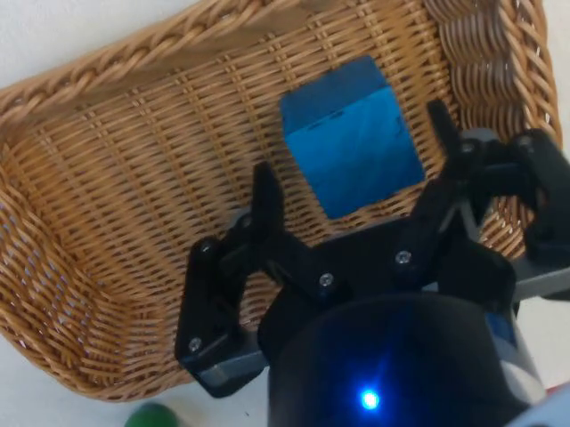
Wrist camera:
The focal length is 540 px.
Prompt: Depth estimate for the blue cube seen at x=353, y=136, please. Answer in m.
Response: 0.238 m.

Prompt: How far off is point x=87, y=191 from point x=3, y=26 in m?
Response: 0.093 m.

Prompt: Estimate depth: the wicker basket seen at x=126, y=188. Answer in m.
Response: 0.308 m.

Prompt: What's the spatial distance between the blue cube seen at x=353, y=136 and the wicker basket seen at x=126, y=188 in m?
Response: 0.140 m.

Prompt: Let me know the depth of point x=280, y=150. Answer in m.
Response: 0.299 m.

